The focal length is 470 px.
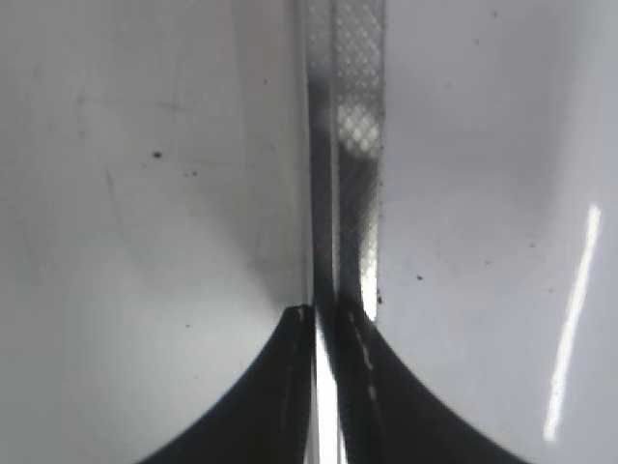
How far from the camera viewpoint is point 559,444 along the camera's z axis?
152 mm

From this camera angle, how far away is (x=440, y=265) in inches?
4.86

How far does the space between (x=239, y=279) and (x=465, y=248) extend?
5.9cm

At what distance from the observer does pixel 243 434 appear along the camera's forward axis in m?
0.068

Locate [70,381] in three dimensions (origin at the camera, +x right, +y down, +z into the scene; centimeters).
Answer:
(-6.5, 4.5, 13.0)

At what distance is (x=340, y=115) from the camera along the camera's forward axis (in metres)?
0.107

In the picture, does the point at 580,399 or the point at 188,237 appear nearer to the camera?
the point at 188,237

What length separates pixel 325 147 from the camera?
10.9cm

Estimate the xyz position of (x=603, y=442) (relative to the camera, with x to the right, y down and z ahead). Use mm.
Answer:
(94, 72, 153)

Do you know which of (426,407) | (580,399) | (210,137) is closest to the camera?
(426,407)

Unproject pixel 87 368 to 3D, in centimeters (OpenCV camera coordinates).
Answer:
(-6.0, 4.1, 12.9)

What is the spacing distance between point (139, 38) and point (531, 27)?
84mm

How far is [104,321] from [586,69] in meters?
0.131

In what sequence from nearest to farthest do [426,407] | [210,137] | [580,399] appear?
[426,407], [210,137], [580,399]

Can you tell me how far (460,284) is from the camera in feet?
0.414

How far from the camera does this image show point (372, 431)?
0.069m

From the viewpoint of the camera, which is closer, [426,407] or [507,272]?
[426,407]

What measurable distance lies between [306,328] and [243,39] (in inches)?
2.53

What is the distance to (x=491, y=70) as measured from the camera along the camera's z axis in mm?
106

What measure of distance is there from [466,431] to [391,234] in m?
0.057

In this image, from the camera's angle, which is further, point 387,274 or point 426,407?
point 387,274

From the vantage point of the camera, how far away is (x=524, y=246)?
0.124 meters

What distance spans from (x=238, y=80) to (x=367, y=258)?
5.3 centimetres
